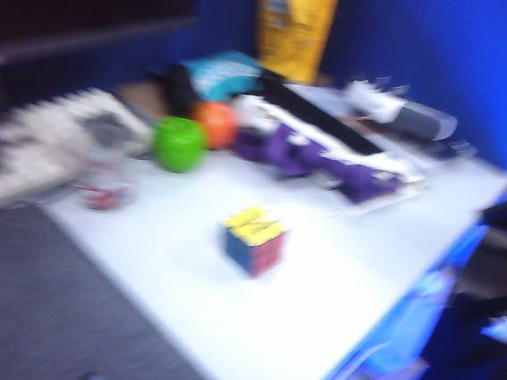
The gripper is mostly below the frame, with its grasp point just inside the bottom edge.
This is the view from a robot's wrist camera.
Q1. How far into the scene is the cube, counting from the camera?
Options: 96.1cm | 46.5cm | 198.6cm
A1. 46.5cm

